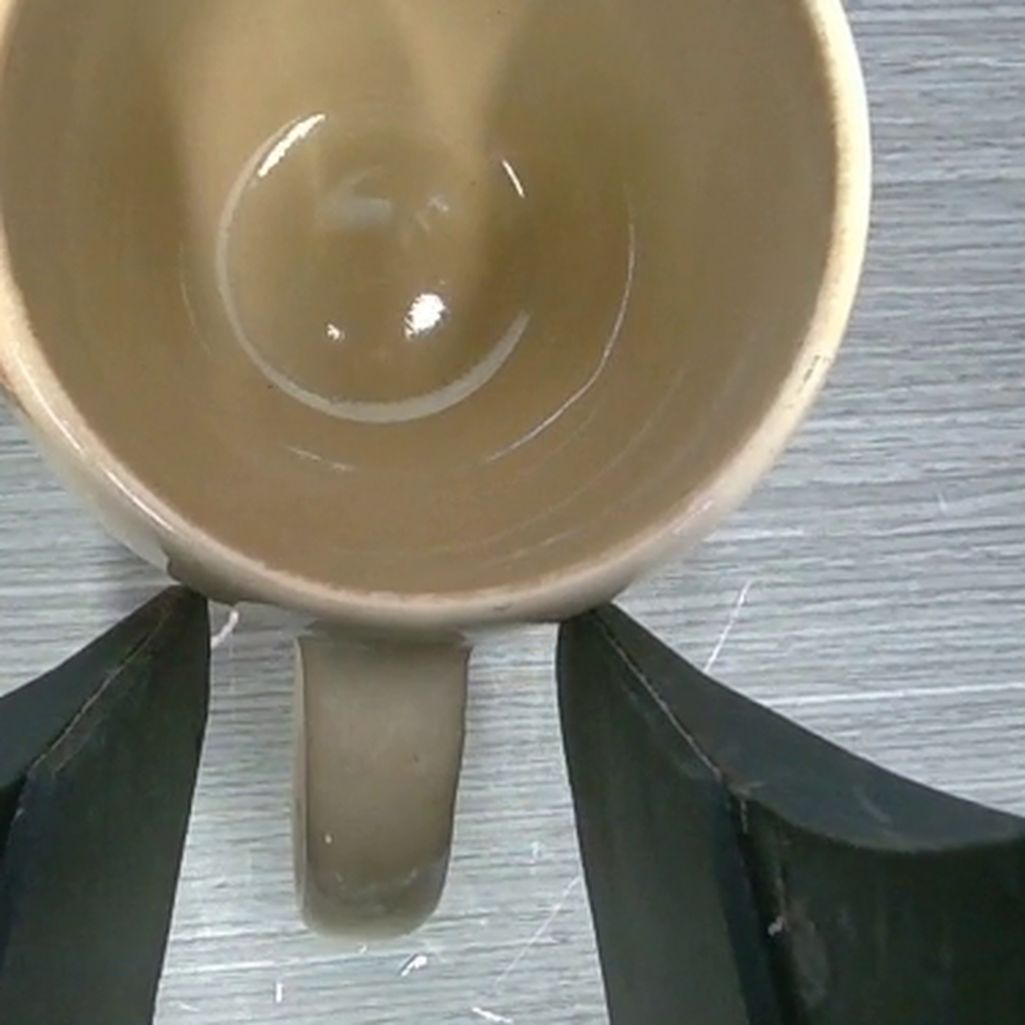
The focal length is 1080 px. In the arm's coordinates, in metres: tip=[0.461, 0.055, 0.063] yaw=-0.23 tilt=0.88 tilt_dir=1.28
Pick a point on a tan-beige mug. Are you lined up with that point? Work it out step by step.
Tan-beige mug: pixel (405, 165)
Going straight down, the gripper lands at: (379, 613)
Offset right in the image ≈ 0.006 m
Offset up in the image ≈ 0.067 m
Image right, in the arm's axes = (cos(yaw), sin(yaw)) = (cos(-0.23), sin(-0.23)) = (0.974, -0.228)
Image up, in the arm's axes = (-sin(yaw), cos(yaw)) = (0.228, 0.974)
Move = offset right × image right + offset up × image up = 0.006 × (0.974, -0.228) + 0.067 × (0.228, 0.974) = (0.021, 0.064) m
New position = tip + move = (0.461, 0.055) + (0.021, 0.064) = (0.482, 0.119) m
Distance to move = √(0.021² + 0.064²) = 0.067 m
Lined up (within 0.02 m)? 0.067 ≥ 0.02, so no
